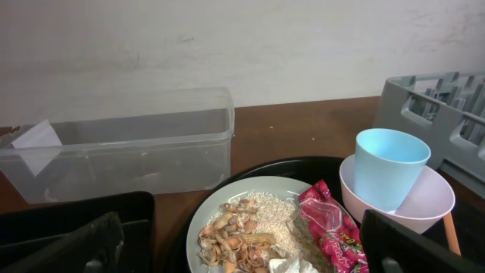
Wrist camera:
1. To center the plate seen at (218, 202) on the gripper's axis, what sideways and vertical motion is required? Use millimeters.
left: 31 mm, down: 143 mm
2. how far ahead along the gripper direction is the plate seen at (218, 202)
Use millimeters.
about 178 mm
